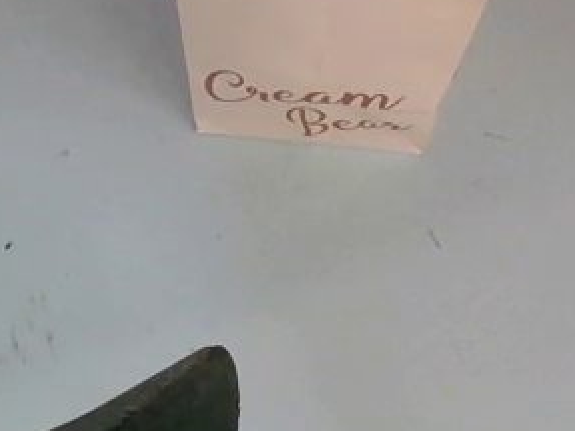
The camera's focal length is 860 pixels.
Prompt: Where along the depth axis is the surface at 320,298, counting from the camera in cm?
Response: 40.5 centimetres.

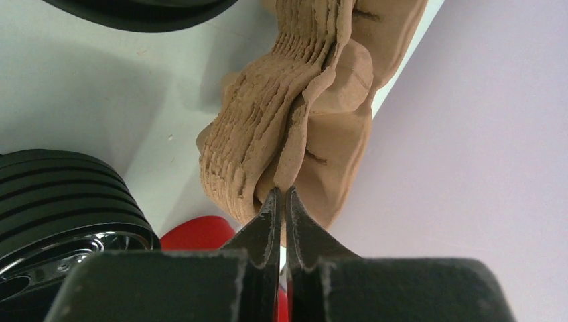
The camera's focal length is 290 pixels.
Prompt: Where along the depth axis is the surface at 39,15, counting from the camera in cm?
Response: 13.5 centimetres.

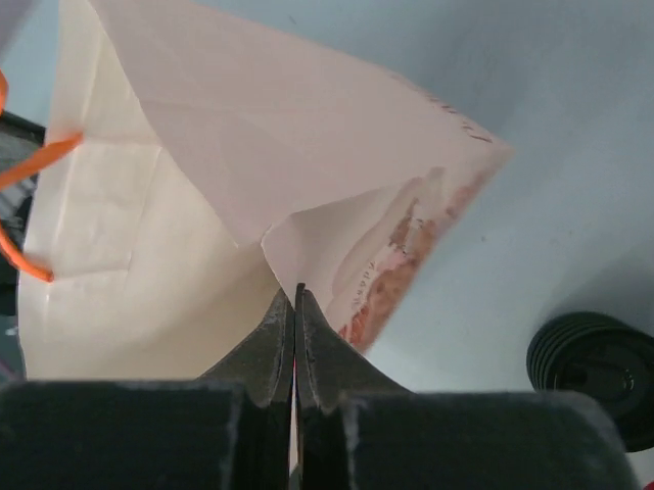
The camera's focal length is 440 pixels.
Prompt: Where along the depth axis is the surface at 628,397, counting from the camera in cm?
Response: 33.3 centimetres.

